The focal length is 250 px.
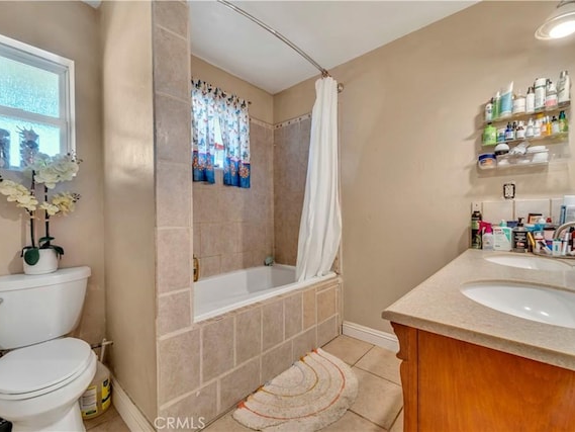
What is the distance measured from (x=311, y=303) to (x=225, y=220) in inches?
45.3

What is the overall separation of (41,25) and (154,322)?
6.32ft

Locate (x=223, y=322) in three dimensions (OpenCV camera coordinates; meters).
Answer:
(-0.35, 0.57, 1.33)

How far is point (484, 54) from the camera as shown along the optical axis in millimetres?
1618

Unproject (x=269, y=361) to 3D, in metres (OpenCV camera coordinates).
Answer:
(-0.12, 0.94, 1.60)

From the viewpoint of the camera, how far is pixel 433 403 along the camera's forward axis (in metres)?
0.60

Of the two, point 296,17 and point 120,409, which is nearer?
point 120,409

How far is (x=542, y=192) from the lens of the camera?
1452mm

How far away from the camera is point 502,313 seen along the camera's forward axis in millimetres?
612

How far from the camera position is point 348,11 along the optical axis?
1.71 meters

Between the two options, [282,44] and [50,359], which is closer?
[50,359]

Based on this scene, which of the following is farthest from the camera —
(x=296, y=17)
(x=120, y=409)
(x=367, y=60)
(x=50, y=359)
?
(x=367, y=60)

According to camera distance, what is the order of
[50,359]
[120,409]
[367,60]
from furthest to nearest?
1. [367,60]
2. [120,409]
3. [50,359]

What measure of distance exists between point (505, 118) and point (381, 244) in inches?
44.2

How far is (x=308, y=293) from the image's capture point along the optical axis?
1.92m

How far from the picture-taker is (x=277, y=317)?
1.65 m

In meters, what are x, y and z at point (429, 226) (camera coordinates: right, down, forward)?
(1.04, 0.07, 1.84)

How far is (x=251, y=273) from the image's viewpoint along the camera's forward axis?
2.62m

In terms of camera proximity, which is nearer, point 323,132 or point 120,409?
point 120,409

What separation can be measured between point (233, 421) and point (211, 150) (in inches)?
77.3

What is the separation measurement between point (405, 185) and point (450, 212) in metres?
0.36

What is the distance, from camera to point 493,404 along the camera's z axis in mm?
528

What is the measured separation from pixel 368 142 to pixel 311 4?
1.05 m
